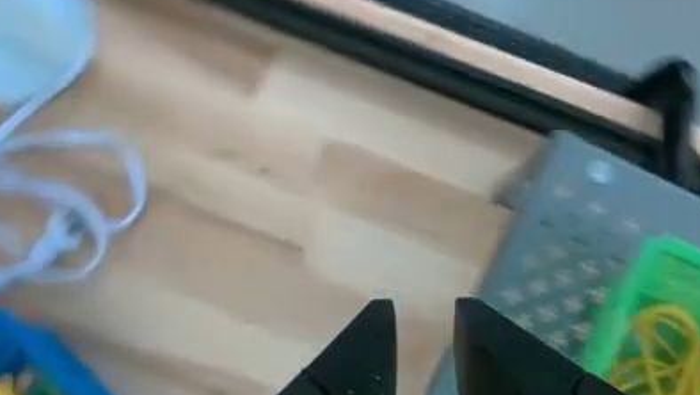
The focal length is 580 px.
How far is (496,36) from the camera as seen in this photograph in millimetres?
388

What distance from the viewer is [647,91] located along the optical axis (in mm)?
368

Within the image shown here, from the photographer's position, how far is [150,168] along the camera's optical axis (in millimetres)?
390

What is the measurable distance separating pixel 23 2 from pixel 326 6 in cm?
19.7

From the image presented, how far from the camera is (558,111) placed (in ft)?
1.20

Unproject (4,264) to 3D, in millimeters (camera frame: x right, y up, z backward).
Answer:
(-223, -44, -383)

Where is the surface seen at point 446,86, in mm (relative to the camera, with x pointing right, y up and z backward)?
(63, 71, -376)

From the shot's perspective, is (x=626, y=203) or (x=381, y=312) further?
(x=626, y=203)

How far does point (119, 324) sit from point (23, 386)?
0.06 metres

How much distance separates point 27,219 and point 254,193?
149 mm

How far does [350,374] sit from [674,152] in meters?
0.33

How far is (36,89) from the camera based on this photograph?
0.39m

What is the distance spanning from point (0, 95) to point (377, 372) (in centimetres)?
40.2

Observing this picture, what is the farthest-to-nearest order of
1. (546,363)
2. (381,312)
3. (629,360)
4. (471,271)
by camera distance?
(471,271), (629,360), (381,312), (546,363)

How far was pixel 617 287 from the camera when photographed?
227 millimetres

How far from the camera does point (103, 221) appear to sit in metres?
0.37

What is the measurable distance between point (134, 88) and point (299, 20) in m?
0.12

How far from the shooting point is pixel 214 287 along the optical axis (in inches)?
14.84

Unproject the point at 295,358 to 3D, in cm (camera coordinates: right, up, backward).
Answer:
(-3.4, -10.3, -36.8)

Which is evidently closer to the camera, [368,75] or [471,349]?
[471,349]

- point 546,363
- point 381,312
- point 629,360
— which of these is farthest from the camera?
point 629,360

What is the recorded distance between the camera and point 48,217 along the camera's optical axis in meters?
0.39

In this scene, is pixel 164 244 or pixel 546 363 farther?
pixel 164 244
